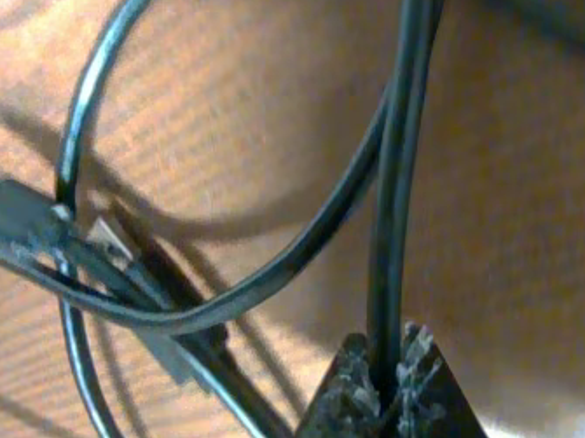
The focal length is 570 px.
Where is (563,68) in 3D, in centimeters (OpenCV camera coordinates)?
(4.2, -2.3, 8.2)

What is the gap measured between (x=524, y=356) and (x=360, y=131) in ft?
0.16

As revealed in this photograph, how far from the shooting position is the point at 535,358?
3.71 inches

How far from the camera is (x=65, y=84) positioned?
138 millimetres

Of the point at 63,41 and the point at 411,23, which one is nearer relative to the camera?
the point at 411,23

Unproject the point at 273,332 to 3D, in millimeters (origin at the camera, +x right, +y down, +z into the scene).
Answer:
(-3, 24, 123)

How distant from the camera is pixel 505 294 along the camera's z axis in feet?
0.31

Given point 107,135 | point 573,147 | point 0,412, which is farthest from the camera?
point 0,412

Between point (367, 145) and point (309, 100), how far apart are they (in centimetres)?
1.6

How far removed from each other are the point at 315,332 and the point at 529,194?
2.04 inches

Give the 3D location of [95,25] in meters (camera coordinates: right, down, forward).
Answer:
(-0.043, -0.043, 0.129)

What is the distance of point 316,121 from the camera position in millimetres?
106

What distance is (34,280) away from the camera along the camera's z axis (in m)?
0.14

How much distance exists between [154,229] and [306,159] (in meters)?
0.04

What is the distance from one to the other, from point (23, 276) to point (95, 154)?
0.04 meters

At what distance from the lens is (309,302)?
0.381 feet

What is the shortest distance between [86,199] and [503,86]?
0.10 m

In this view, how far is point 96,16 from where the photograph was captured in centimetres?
12.9

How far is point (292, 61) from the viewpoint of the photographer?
0.348ft

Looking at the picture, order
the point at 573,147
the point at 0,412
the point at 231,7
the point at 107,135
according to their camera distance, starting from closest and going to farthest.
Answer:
the point at 573,147, the point at 231,7, the point at 107,135, the point at 0,412

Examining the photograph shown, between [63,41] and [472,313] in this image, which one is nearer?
[472,313]

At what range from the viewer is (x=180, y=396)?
14.1 centimetres

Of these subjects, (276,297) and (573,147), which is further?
(276,297)
